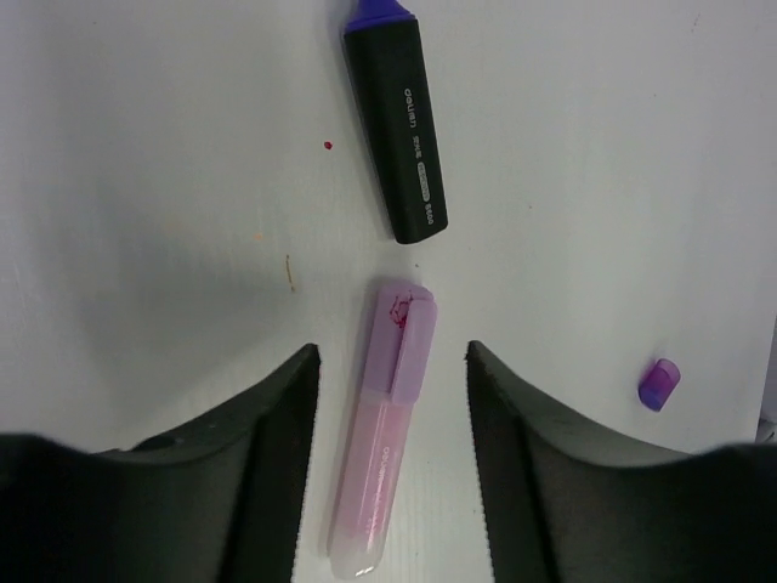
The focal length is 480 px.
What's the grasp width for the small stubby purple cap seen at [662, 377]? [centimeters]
2.1 cm.
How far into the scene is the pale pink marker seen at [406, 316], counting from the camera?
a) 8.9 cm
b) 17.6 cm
b
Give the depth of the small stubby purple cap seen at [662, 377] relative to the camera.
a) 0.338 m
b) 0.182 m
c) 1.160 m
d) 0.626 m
a
